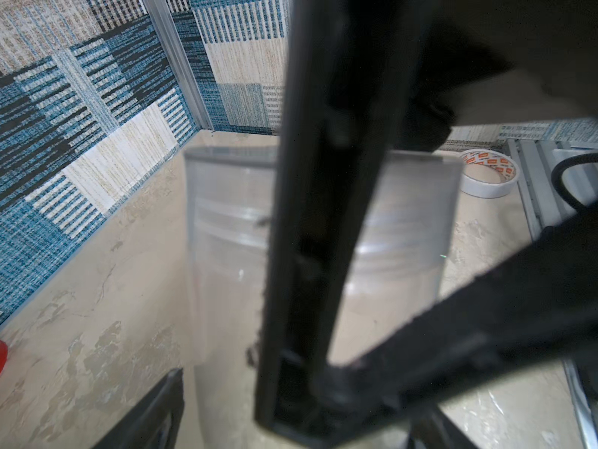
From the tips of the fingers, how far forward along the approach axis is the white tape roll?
around 0.290 metres
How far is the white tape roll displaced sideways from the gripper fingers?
right by 0.288 metres
